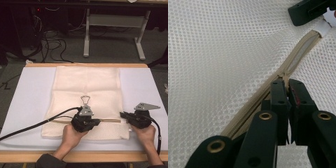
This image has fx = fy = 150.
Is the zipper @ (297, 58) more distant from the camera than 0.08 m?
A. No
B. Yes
B. Yes
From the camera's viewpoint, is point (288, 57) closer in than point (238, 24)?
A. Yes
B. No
A. Yes
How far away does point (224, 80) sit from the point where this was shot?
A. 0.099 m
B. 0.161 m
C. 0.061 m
B. 0.161 m
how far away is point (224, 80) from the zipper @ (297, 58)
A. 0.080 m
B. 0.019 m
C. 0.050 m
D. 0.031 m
A. 0.080 m
